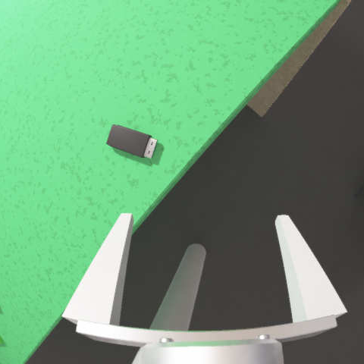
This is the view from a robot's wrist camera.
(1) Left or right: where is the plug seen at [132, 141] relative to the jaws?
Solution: left
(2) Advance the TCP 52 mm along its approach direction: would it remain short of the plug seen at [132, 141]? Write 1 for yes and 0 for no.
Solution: 1
